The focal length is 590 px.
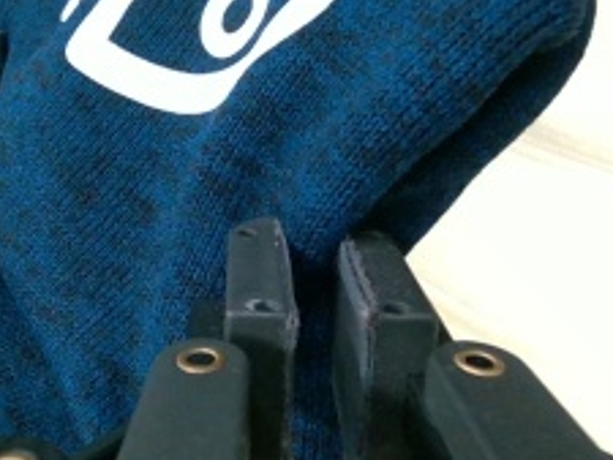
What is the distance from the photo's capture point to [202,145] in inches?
6.02

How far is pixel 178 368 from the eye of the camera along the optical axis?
0.071 m

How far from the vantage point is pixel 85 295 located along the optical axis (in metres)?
0.169

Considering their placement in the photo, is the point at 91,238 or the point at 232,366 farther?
the point at 91,238

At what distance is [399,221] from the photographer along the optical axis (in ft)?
0.439

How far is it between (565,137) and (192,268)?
0.677 ft

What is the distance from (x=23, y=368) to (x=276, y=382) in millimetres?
124

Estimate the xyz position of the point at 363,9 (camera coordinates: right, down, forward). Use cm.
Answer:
(1.2, -4.9, 13.2)

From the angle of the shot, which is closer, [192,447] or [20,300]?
[192,447]

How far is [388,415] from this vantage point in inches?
3.32

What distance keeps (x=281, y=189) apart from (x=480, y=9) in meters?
0.053

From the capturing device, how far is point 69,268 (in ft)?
0.568

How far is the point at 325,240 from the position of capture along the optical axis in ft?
0.385

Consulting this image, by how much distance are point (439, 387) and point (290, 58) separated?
9.4 centimetres

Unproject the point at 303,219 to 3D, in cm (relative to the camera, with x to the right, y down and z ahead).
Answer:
(-0.1, -0.2, 12.0)

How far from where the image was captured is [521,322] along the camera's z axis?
25.0 cm

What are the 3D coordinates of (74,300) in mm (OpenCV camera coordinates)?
(-69, 21, 170)

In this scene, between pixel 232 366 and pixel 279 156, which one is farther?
pixel 279 156

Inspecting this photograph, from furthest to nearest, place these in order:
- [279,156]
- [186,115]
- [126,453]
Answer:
[186,115], [279,156], [126,453]

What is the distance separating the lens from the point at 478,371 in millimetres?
74

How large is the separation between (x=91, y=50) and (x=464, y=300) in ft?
0.598

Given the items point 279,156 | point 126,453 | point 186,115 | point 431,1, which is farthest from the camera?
point 186,115

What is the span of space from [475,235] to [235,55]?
15.8 cm
